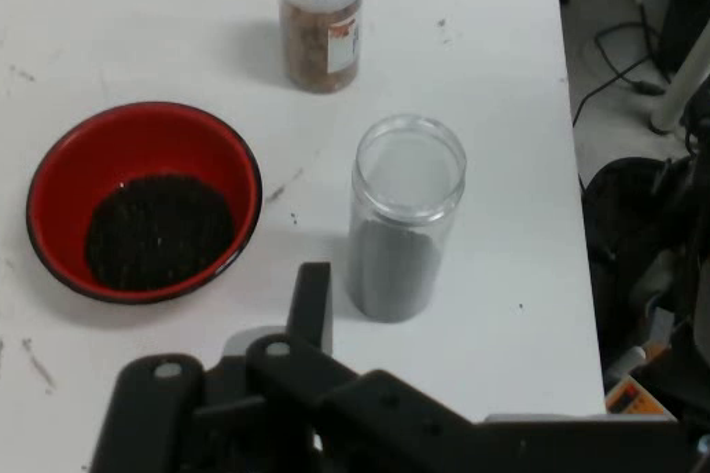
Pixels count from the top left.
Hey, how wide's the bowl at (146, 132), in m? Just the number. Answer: 0.157
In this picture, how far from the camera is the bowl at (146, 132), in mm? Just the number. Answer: 617
